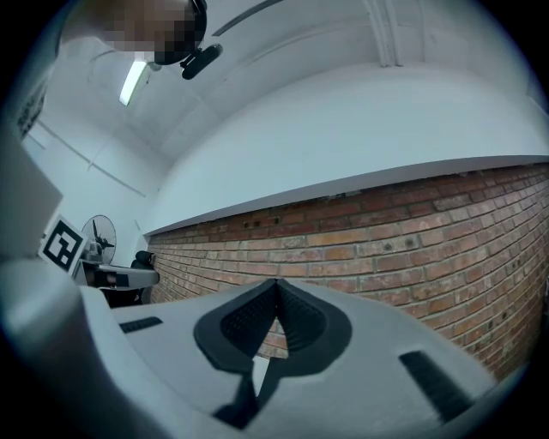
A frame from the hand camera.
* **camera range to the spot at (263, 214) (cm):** 69
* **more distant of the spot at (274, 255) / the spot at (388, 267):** spot at (274, 255)
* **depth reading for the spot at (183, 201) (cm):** 103
